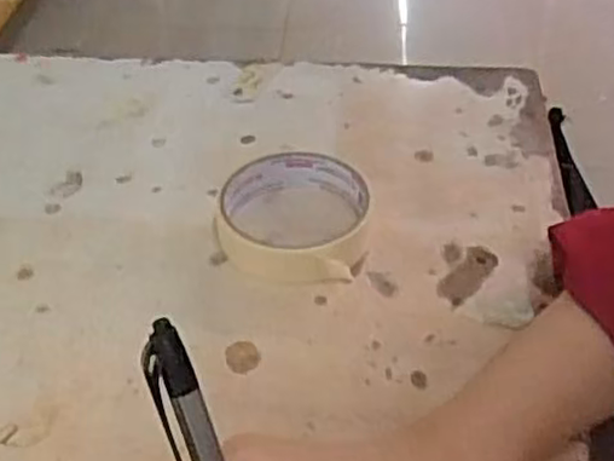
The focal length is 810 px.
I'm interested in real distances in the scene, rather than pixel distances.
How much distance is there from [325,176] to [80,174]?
15.1 centimetres

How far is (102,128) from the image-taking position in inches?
20.89

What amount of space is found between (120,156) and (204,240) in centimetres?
9.8

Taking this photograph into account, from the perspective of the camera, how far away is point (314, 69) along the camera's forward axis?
57.5 cm

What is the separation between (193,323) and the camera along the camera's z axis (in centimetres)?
40.2

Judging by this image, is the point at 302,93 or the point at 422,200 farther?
the point at 302,93

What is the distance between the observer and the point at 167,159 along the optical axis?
50.1 centimetres

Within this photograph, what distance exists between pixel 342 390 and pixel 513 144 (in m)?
0.214

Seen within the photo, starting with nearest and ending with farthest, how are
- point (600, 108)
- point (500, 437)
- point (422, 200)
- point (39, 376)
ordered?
point (500, 437) < point (39, 376) < point (422, 200) < point (600, 108)

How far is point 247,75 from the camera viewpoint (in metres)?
0.566

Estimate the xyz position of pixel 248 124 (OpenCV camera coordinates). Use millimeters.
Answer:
(-39, -70, 530)

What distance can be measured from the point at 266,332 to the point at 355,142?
0.160m

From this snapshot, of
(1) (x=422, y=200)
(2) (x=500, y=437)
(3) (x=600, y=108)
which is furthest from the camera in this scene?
(3) (x=600, y=108)

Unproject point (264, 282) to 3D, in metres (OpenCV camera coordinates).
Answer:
(-0.023, 0.027, 0.426)

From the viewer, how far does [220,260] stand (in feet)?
1.438

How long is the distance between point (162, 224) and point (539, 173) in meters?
0.226

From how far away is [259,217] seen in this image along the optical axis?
1.522ft

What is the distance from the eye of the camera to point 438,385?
0.374m

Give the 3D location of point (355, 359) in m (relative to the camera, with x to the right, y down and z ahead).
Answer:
(0.023, 0.062, 0.388)

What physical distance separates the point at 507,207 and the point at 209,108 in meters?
0.209

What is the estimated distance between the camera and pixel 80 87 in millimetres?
568

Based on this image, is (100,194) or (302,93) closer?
(100,194)
